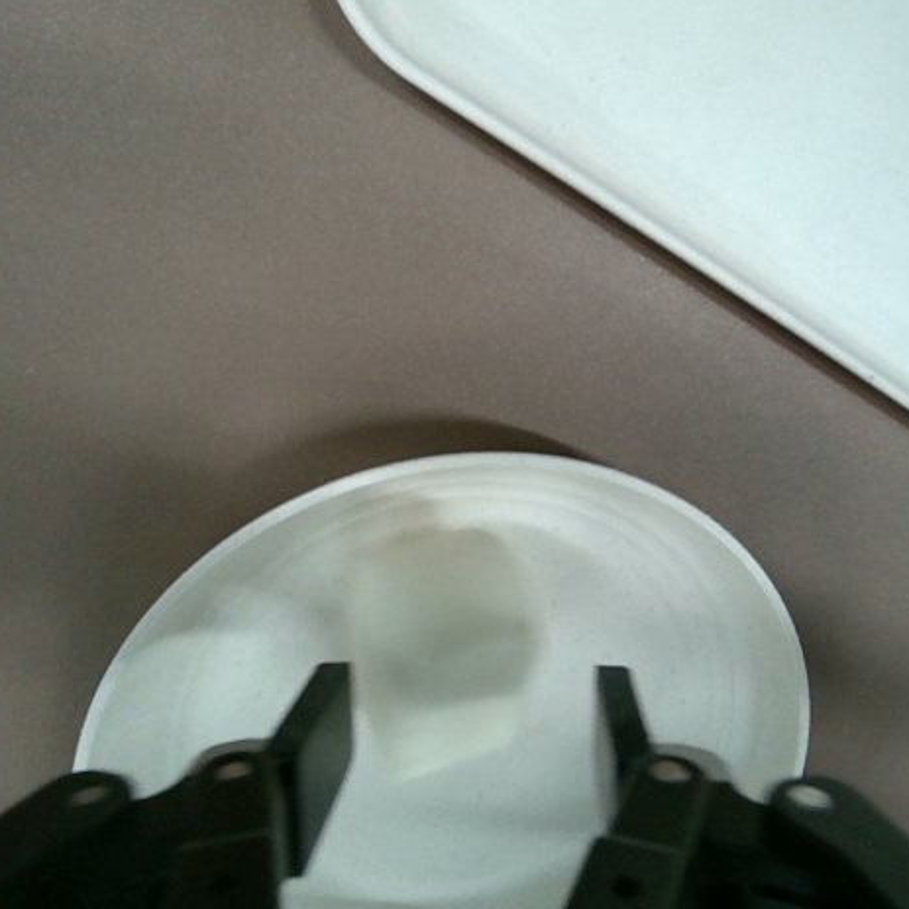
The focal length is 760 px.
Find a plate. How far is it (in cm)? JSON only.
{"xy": [731, 615], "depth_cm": 21.4}
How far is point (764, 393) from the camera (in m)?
0.209
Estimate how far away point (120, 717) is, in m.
0.176
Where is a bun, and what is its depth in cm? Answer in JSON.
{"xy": [444, 644], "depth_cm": 19.6}
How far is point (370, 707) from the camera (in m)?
0.197
